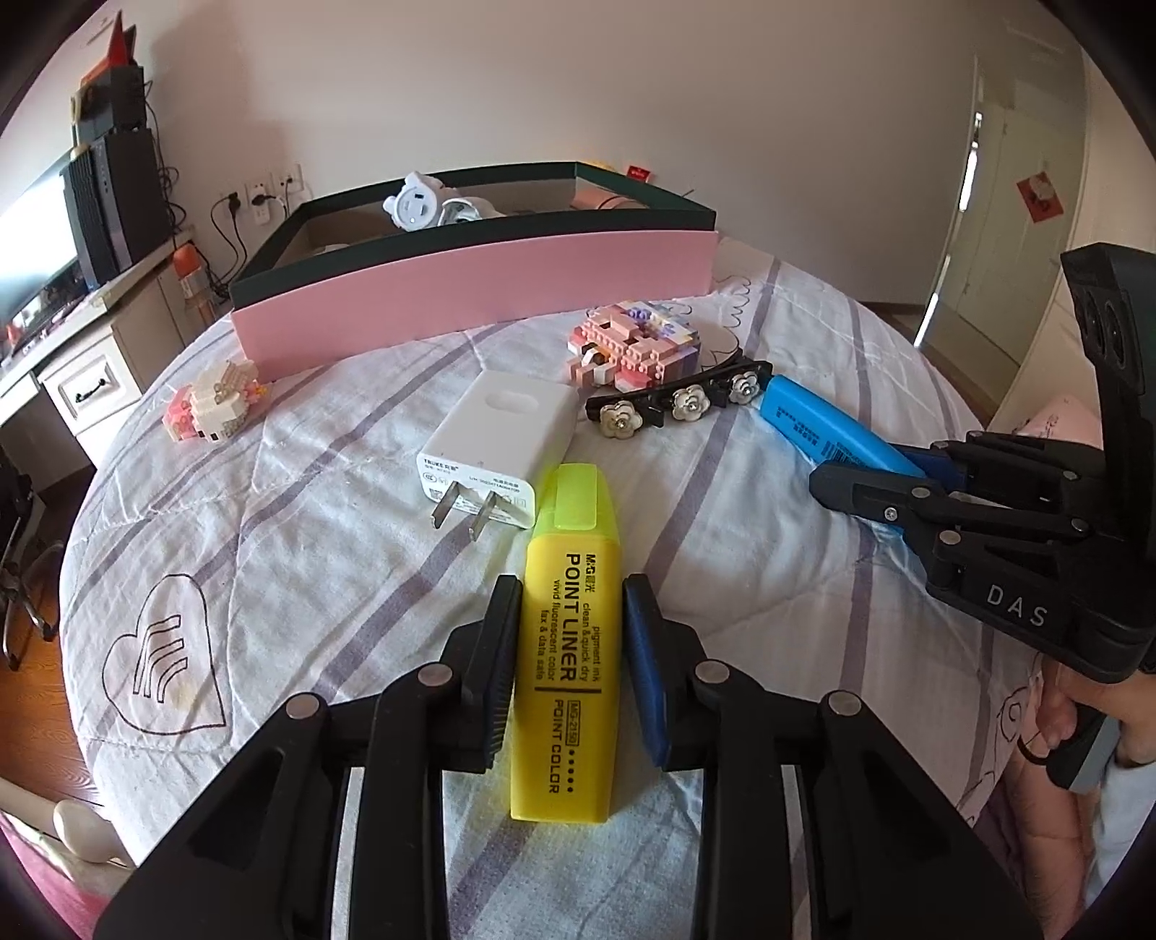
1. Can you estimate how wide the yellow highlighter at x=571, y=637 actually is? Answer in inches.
~0.9in.
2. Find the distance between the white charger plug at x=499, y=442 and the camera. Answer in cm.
~13.2cm.
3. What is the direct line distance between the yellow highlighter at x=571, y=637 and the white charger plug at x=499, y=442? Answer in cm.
~6.2cm.
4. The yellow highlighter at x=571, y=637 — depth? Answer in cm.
~9.9cm.
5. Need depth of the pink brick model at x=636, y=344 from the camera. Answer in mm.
~176mm.
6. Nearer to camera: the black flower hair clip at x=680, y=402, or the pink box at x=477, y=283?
The black flower hair clip.
